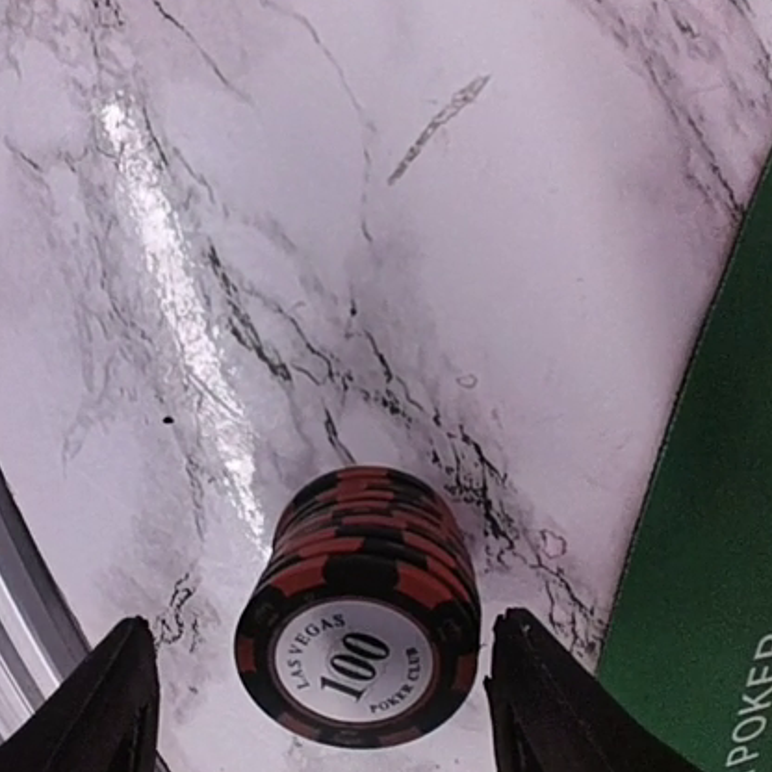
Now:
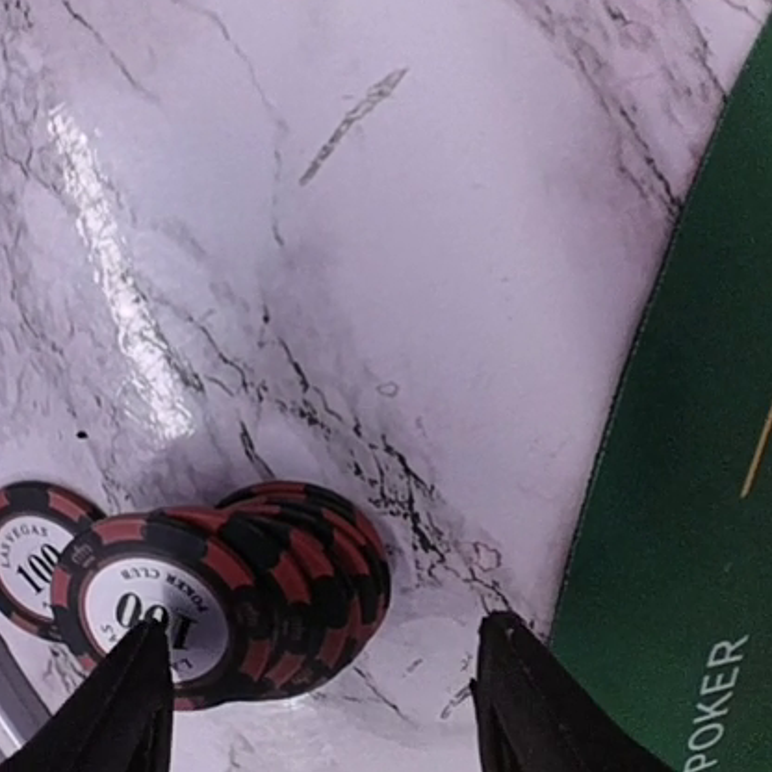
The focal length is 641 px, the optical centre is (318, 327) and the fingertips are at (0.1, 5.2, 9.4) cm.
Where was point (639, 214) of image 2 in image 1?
[704, 220]
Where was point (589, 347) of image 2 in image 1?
[655, 346]
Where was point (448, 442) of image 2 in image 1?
[521, 433]
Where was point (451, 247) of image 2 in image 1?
[530, 247]
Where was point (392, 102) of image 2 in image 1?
[475, 108]
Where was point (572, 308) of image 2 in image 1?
[641, 308]
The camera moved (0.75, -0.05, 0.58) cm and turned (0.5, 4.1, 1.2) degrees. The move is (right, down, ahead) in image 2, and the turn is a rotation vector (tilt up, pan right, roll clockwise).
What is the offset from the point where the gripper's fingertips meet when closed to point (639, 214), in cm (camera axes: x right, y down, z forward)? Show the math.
Same point in image 1: (704, 220)
Lens distortion: too large to triangulate
Estimated depth ≈ 11.1 cm
Right of the camera ≈ 6.1 cm
Down from the camera ≈ -2.2 cm
Offset = (right, down, depth) - fingertips = (6.1, -2.2, 11.1) - (0.1, 5.2, 9.4) = (6.0, -7.4, 1.7) cm
Would closing now pinch that exact spot? no
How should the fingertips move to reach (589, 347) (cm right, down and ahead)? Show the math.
Same point in image 1: (655, 346)
Lens distortion: too large to triangulate
Estimated depth ≈ 11.4 cm
Right of the camera ≈ 5.1 cm
Down from the camera ≈ 0.4 cm
Offset = (right, down, depth) - fingertips = (5.1, 0.4, 11.4) - (0.1, 5.2, 9.4) = (5.0, -4.8, 2.0) cm
Would closing now pinch that exact spot? no
